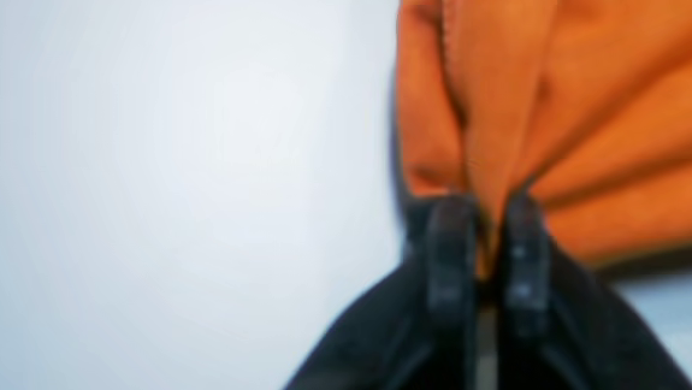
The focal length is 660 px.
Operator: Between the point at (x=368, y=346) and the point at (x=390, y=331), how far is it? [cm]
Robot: 0.4 cm
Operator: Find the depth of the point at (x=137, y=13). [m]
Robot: 0.145 m
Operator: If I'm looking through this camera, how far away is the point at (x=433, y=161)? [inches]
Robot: 4.8 in
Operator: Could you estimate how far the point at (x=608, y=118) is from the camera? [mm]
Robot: 131 mm
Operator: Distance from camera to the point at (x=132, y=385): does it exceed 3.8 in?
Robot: yes
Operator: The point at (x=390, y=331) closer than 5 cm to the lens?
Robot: no
